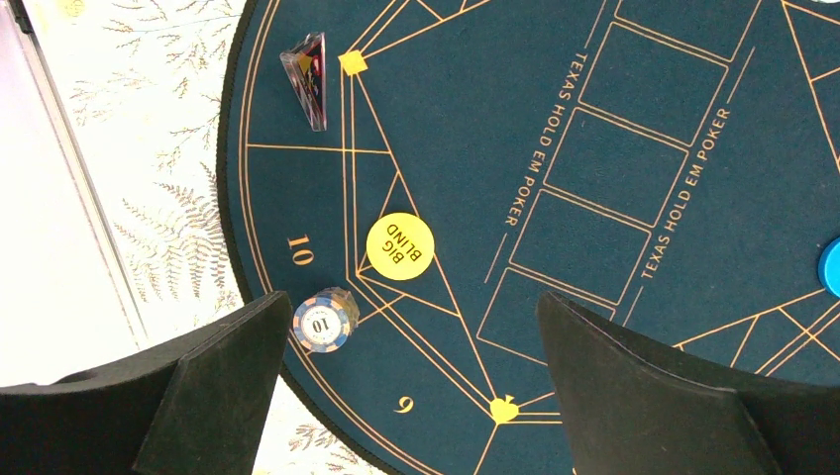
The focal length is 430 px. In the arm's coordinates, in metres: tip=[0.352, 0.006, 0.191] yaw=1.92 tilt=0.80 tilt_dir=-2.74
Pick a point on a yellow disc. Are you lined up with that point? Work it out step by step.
Yellow disc: pixel (400, 239)
Going straight down, the gripper lands at: (430, 251)
Gap right in the image ≈ -0.023 m
Gap up in the image ≈ 0.008 m
Image right, in the arm's axes = (cos(yaw), sin(yaw)) = (cos(1.92), sin(1.92)) = (-0.342, 0.940)
Image up, in the arm's axes = (-sin(yaw), cos(yaw)) = (-0.940, -0.342)
Move = gap right * image right + gap up * image up = -0.023 * (-0.342, 0.940) + 0.008 * (-0.940, -0.342) = (0.000, -0.024) m
Target = tip + move = (0.352, 0.006) + (0.000, -0.024) = (0.352, -0.018) m
Distance to move = sqrt(0.000^2 + (-0.024)^2) = 0.024 m
Lined up (within 0.02 m)? 0.024 >= 0.02, so no
